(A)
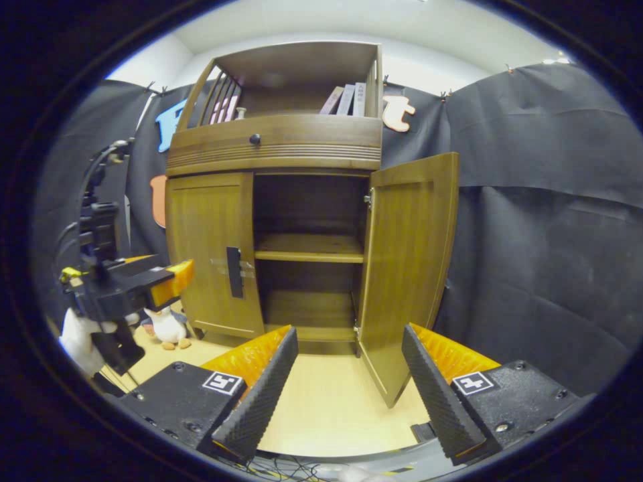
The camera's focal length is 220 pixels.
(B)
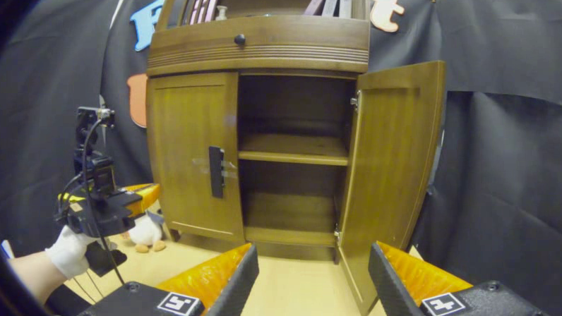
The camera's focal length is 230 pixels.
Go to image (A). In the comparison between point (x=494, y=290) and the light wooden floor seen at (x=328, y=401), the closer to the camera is the light wooden floor seen at (x=328, y=401).
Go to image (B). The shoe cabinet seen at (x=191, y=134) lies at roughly 475 mm from the camera.
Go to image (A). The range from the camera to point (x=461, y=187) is 794 mm.
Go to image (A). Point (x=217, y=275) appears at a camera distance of 459 mm.
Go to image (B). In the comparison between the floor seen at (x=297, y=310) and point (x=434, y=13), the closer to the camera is the floor seen at (x=297, y=310).
